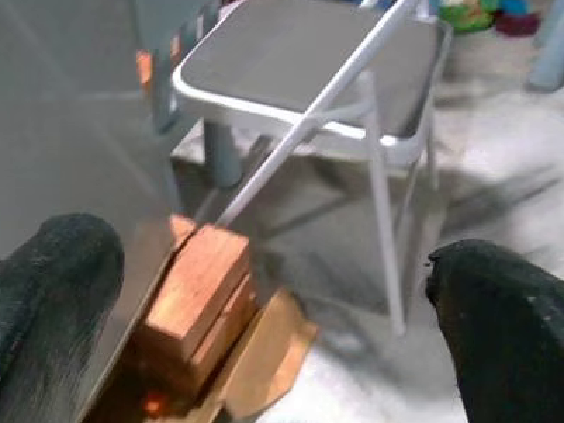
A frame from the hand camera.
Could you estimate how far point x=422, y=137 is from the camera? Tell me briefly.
The camera is separated from point x=422, y=137 by 75.7 cm.

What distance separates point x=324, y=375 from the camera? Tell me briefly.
The range from the camera to point x=324, y=375 is 87.7 cm.

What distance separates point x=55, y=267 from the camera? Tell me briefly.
From the lens, point x=55, y=267 is about 7.5 cm away.

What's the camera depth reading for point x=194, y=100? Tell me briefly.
Point x=194, y=100 lies at roughly 77.7 cm from the camera.

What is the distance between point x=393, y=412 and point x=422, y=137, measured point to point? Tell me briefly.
Between point x=393, y=412 and point x=422, y=137, the distance is 39.6 cm.

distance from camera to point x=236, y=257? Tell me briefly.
The estimated depth of point x=236, y=257 from the camera is 82.2 cm.

